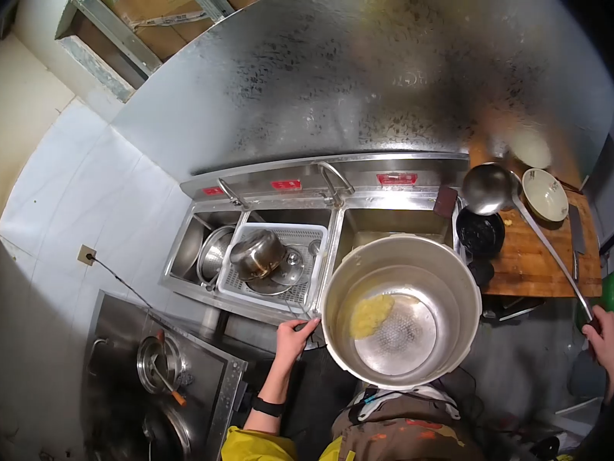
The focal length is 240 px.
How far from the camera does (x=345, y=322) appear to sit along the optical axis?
623 millimetres

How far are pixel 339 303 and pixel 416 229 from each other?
0.515 m

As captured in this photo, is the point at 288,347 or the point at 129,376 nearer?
the point at 288,347

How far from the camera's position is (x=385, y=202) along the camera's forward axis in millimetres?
816

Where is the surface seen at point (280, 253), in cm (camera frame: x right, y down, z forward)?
(-10.3, 9.2, 92.1)

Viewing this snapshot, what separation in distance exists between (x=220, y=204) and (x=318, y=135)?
665 millimetres

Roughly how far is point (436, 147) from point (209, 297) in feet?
3.444

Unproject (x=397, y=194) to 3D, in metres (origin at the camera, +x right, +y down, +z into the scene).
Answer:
(0.332, -0.132, 0.810)

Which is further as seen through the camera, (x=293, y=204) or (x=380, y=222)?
(x=293, y=204)

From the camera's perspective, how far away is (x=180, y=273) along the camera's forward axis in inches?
53.78

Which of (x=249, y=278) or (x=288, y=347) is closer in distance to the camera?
(x=288, y=347)

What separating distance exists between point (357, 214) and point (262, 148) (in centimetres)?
49.2

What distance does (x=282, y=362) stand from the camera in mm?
399

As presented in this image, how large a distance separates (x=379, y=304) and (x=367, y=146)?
51.6 centimetres

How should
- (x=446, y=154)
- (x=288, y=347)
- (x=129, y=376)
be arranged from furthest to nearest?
(x=129, y=376), (x=446, y=154), (x=288, y=347)

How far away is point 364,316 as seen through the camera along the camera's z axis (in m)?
0.634

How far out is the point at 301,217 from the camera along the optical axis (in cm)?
95.9

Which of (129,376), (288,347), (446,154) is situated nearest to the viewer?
(288,347)

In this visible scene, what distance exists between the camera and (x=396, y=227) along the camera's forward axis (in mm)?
898

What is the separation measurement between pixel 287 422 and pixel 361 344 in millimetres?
1177

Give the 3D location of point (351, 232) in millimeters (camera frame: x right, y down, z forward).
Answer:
(194, 10, 1016)

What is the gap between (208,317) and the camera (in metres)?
1.523

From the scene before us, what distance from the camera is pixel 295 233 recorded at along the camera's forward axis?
966 mm
